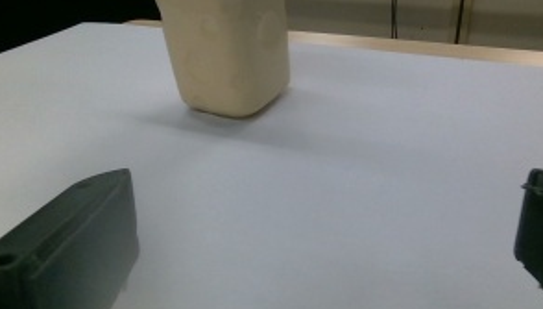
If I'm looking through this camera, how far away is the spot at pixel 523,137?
About 26.8 centimetres from the camera.

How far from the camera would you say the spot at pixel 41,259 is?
Maybe 6.2 centimetres.

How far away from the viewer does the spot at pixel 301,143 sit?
Maybe 29.5 centimetres.

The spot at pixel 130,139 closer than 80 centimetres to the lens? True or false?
True.

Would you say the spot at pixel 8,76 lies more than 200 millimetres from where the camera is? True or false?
True.

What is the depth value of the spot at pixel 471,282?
17.9 centimetres.

